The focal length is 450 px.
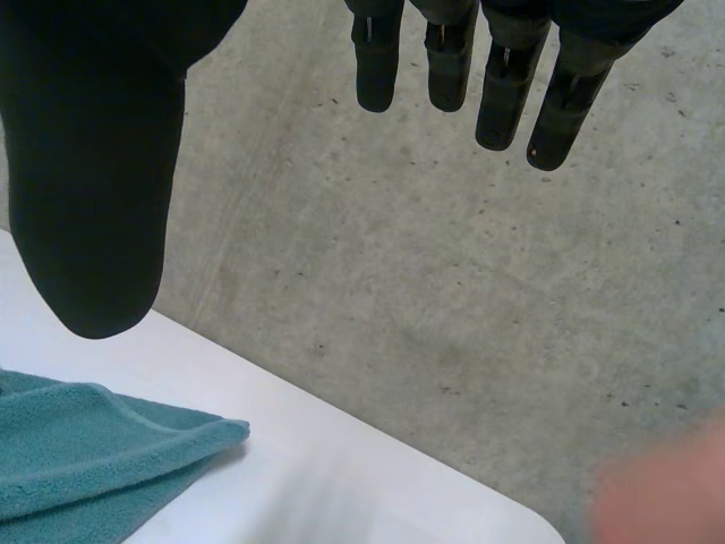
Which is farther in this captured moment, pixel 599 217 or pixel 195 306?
pixel 195 306

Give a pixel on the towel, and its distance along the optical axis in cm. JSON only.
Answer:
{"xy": [79, 455], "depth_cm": 38.0}

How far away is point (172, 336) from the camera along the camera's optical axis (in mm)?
692

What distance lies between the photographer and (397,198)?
657mm

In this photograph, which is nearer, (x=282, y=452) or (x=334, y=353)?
(x=282, y=452)

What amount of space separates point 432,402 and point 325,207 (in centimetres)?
33.9

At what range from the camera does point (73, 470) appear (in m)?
0.340

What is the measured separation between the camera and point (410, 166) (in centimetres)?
64.8

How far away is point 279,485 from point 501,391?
1.142ft

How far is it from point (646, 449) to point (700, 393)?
0.354ft

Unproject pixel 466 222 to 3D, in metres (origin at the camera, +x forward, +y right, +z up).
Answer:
(0.643, 0.155, 0.066)

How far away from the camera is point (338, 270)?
685 mm

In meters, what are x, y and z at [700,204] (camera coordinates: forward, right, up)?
(0.586, 0.454, 0.085)

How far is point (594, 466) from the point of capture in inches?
25.64

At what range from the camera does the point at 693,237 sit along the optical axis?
1.944ft

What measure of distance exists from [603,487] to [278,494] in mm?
485

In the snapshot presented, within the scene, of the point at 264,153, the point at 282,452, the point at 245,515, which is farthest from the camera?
the point at 264,153

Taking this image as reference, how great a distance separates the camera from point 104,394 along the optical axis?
0.429 meters
